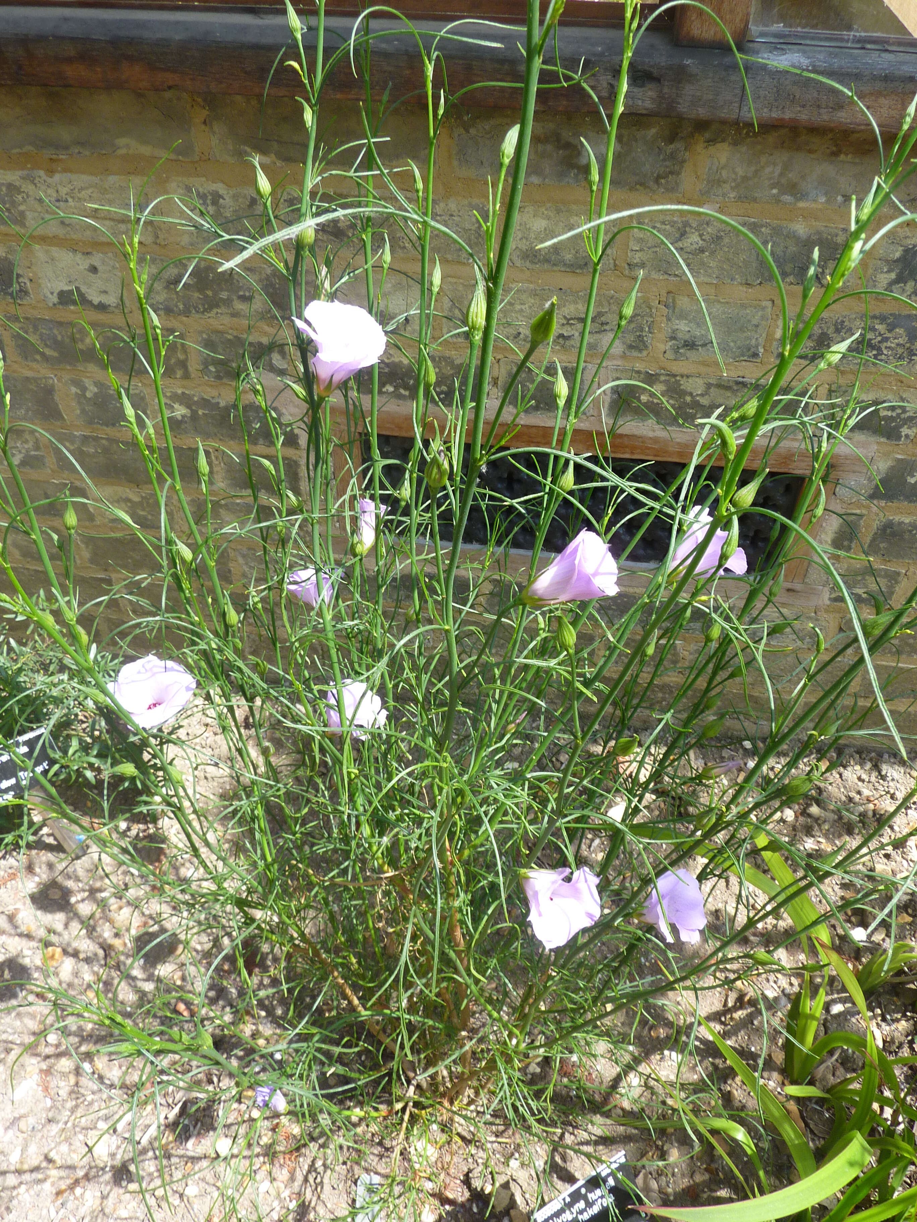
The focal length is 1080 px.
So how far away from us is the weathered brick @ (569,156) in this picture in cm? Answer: 100.6
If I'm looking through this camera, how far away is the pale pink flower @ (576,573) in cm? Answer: 63.0
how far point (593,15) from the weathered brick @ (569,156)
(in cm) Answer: 12.6
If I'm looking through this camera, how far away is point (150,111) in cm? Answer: 104.2
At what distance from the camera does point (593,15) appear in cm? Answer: 99.0
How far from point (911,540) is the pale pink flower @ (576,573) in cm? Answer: 67.7
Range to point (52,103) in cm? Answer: 105.6
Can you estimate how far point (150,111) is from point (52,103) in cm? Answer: 10.1
